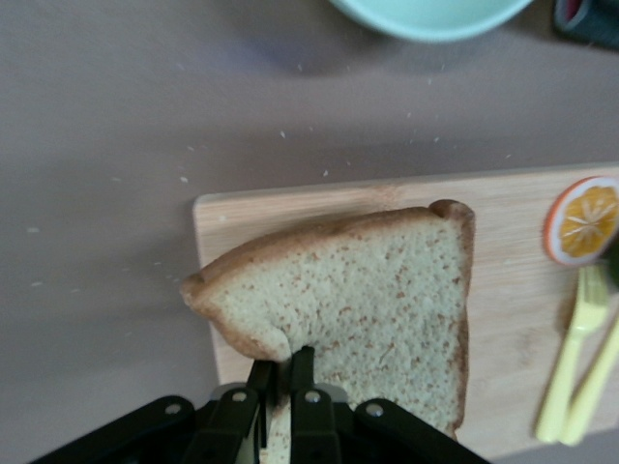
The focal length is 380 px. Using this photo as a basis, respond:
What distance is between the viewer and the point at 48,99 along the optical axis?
164mm

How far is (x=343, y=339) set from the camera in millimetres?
156

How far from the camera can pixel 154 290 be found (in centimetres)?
20.5

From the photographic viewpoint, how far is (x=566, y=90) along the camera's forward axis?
0.217m

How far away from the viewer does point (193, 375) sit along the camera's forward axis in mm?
228

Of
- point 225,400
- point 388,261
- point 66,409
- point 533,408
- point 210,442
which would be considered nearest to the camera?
point 210,442

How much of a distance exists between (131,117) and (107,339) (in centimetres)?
12.3

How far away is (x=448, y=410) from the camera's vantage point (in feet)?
0.584

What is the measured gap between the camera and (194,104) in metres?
0.178

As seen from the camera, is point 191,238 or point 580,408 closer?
point 191,238

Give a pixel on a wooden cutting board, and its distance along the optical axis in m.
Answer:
[503, 208], 0.219 m

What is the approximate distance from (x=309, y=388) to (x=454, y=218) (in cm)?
9.2

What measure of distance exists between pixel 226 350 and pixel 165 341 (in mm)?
37

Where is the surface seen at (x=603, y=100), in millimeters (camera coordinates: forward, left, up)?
(224, -176, 81)

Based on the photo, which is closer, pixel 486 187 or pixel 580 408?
pixel 486 187

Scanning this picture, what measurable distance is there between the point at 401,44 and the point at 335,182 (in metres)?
0.077

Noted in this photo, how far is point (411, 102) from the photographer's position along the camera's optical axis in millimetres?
199

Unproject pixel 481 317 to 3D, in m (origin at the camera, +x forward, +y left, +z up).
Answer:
(0.245, -0.111, -0.055)
